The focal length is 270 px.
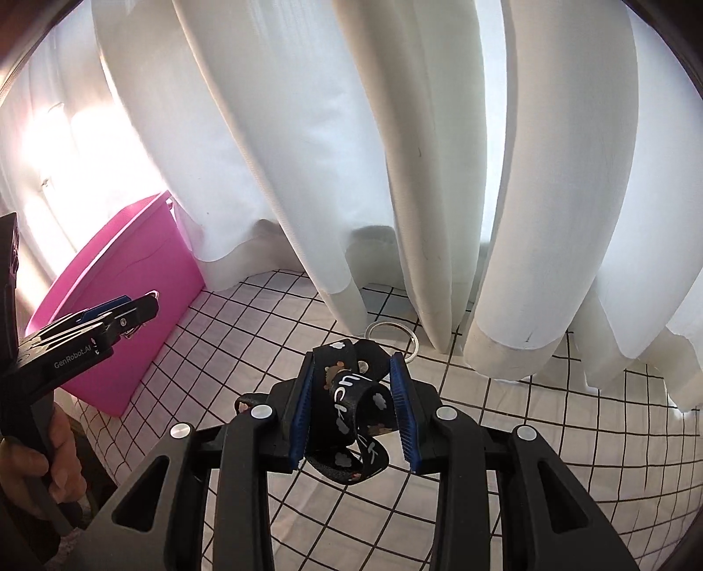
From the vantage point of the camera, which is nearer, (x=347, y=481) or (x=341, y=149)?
(x=347, y=481)

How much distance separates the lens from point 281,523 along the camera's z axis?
16.6cm

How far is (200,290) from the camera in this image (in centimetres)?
39.5

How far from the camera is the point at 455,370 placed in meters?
0.235

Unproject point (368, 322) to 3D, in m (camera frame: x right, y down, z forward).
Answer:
(0.017, 0.026, 0.295)

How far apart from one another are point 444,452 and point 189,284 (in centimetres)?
42.1

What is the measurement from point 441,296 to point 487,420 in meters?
0.116

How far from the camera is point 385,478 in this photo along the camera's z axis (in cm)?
18.4

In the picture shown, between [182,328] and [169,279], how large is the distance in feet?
0.257

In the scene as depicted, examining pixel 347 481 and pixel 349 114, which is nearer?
pixel 347 481

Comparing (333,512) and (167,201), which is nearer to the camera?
(333,512)

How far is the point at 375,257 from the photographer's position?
11.80 inches

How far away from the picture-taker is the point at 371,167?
0.761 feet

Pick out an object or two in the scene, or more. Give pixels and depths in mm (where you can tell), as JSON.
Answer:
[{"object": "metal key ring", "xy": [392, 333]}, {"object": "bunched black lanyard strap", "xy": [352, 413], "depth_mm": 94}]

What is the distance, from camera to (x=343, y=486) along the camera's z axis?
0.185 m

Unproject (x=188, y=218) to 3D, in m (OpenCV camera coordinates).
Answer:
(-0.219, -0.106, 0.298)

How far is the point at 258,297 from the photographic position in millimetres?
365

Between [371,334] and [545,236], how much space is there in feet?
0.647
